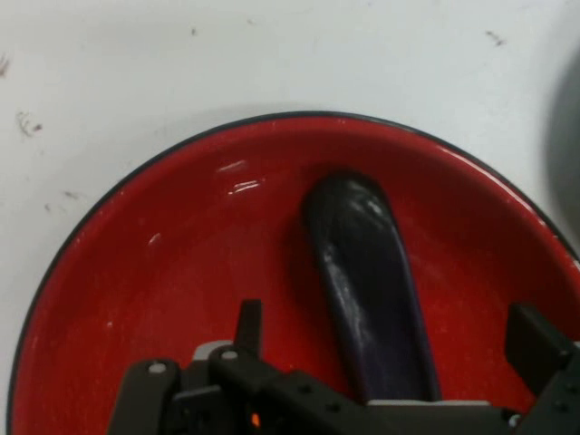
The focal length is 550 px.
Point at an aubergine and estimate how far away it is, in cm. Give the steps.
Pixel: (367, 282)
Endpoints: (329, 303), (413, 279)
Size in pixels = sqrt((413 - 329)**2 + (303 - 279)**2) = 87 px
Real size ~ 3.5 cm
Depth = focal length * real size / size in pixels = 550 * 3.5 / 87 = 22.1 cm
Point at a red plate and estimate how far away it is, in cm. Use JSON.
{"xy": [135, 289], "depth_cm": 25.4}
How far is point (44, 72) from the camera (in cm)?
28.8
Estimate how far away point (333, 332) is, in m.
0.238
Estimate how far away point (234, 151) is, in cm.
24.3
